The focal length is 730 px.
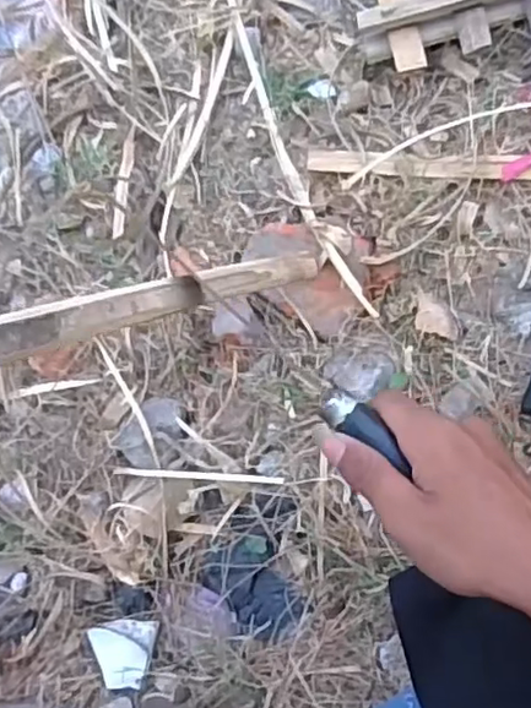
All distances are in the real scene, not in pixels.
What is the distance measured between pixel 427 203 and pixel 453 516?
26.3 cm

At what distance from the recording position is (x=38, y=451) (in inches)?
22.33

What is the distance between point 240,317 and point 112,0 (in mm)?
276

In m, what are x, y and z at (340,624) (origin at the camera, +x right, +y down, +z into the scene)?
(0.053, 0.191, 0.494)

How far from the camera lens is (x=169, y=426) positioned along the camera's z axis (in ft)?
1.77

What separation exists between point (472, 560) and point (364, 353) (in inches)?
8.45

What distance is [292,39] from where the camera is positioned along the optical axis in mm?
586

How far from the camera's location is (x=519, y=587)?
12.02 inches

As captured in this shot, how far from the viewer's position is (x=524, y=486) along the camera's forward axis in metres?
0.33

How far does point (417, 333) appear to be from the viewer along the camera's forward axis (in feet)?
1.62

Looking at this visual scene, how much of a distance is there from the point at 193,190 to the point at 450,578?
14.58 inches

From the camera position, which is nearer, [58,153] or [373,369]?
[373,369]

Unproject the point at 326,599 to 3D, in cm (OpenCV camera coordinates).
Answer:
(4.4, 17.4, 49.8)

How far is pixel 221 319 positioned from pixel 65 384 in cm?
12.9

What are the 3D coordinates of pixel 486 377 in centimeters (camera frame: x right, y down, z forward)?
(15.0, 1.8, 48.2)

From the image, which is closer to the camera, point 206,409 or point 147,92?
point 206,409

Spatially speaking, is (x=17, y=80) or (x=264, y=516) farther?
(x=17, y=80)

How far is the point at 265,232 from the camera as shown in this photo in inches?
21.20

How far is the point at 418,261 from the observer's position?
1.675 feet

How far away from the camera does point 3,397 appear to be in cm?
58.3

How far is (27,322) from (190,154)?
1.068 ft
